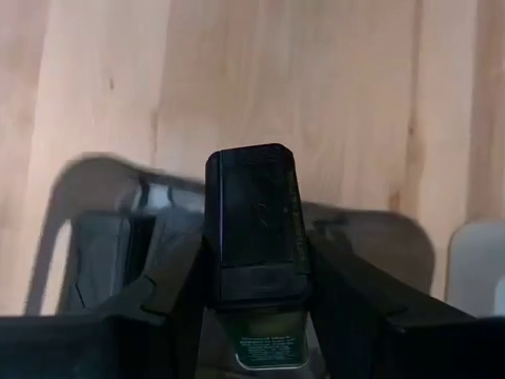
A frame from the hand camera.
**depth from camera for the dark tin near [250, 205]
Roughly is fine.**
10 centimetres

